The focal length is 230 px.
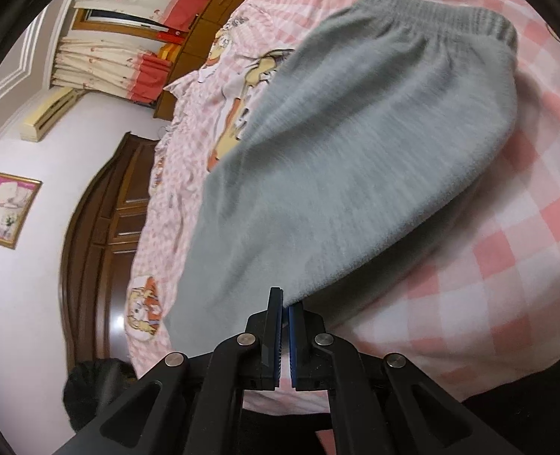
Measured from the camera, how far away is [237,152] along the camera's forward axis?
0.599 ft

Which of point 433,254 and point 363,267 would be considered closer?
point 433,254

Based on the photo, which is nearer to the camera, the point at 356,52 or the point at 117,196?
the point at 356,52

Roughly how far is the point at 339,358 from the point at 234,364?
35mm

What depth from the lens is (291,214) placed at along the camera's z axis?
147mm

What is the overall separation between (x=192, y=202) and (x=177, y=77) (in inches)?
80.95

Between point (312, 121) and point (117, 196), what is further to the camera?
point (117, 196)

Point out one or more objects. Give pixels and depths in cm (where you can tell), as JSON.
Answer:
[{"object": "pants", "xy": [361, 169], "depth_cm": 10.7}, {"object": "dark wooden wardrobe", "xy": [102, 245], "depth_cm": 108.1}, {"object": "ribbed waistband", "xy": [436, 10]}]

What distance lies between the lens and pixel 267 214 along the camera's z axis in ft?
0.55

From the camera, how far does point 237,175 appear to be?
0.634 feet

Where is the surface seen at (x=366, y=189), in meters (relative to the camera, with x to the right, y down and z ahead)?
(0.041, -0.018, 0.103)

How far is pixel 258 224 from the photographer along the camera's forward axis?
0.17m

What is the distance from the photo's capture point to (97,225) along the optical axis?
111.8cm

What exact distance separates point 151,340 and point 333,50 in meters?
0.80

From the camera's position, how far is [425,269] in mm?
88

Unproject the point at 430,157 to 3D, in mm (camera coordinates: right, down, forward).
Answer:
(62, -29, 78)

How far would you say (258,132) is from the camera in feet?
0.52

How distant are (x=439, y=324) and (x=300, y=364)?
0.06 meters
